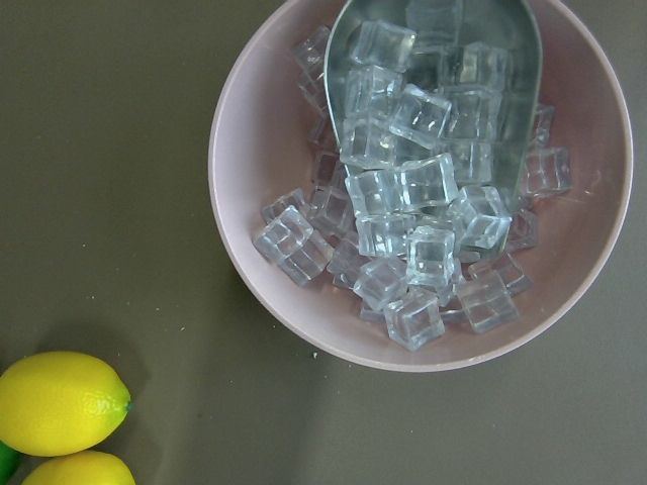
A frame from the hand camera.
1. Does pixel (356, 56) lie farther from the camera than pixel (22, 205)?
no
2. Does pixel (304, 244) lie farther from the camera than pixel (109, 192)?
no
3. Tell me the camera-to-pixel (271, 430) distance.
33.6 cm
